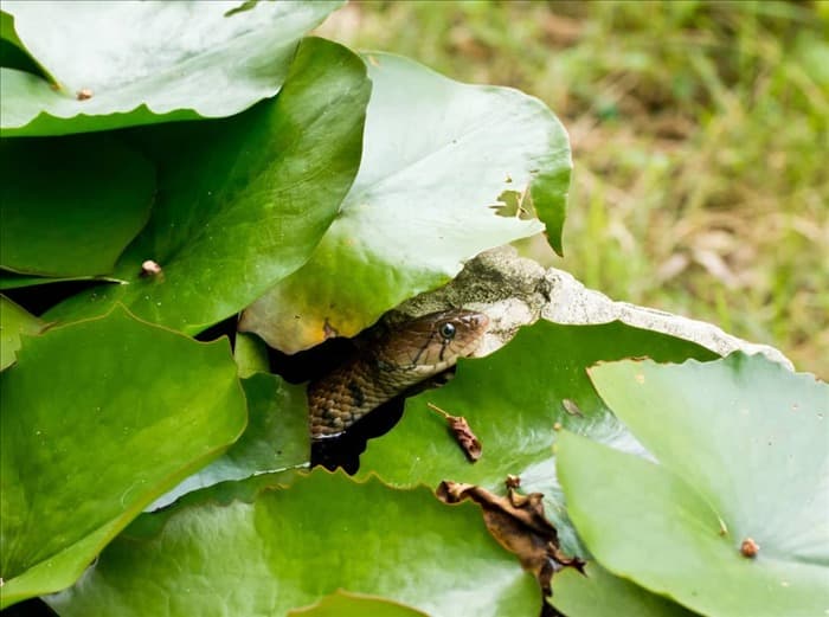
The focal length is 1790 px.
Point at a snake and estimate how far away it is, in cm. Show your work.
Location: (391, 368)
Endpoints: (310, 418), (483, 314)
Apparent size = sqrt((483 - 310)**2 + (418 - 314)**2) = 202 px
True size ~ 6.8 cm
Distance from the camera = focal length * true size / apparent size = 1790 * 6.8 / 202 = 60.3 cm
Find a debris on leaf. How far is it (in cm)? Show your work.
Location: (518, 528)
Endpoints: (444, 481), (582, 571)
Apparent size = sqrt((582 - 444)**2 + (571 - 481)**2) = 165 px
True size ~ 4.4 cm
Distance from the camera = focal length * true size / apparent size = 1790 * 4.4 / 165 = 47.7 cm
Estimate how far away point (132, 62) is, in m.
0.567
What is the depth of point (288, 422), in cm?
50.8
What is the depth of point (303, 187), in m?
0.526
